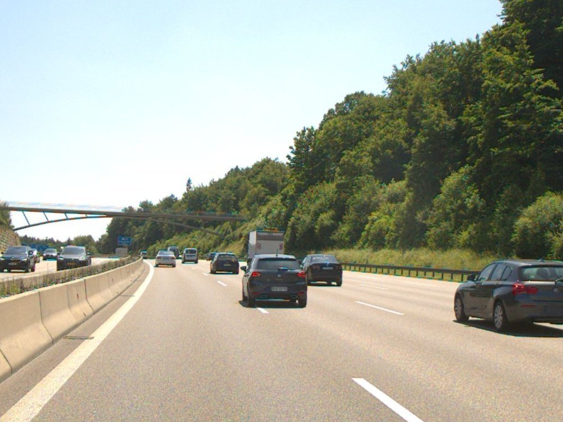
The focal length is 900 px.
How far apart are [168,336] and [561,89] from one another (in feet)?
219

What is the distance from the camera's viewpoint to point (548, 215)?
193ft

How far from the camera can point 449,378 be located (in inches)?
450

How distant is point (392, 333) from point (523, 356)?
12.4 feet

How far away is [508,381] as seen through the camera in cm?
1109

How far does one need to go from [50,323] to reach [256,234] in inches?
2367

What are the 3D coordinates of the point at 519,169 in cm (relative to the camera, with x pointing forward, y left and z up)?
(6947, -1782, 295)

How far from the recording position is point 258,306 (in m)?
25.3

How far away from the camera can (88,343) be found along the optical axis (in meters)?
14.5

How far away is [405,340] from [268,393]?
22.5 ft

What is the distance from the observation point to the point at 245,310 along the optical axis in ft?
77.6

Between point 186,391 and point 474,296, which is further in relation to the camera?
point 474,296

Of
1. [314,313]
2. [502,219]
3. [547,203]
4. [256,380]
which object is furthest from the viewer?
[502,219]

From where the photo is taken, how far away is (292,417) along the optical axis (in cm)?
829

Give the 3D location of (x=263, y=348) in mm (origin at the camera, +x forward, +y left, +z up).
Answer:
(14398, 296, -2098)

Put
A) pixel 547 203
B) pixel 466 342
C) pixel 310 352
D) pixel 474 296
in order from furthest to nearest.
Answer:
pixel 547 203 → pixel 474 296 → pixel 466 342 → pixel 310 352

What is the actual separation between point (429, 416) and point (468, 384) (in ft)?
7.65

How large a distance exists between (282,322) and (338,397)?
10400 millimetres

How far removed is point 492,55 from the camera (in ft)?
262

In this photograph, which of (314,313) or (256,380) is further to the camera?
(314,313)

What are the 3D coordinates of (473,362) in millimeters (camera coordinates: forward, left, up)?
(13046, -2725, -2066)

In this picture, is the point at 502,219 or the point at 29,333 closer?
the point at 29,333

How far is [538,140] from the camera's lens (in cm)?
6945
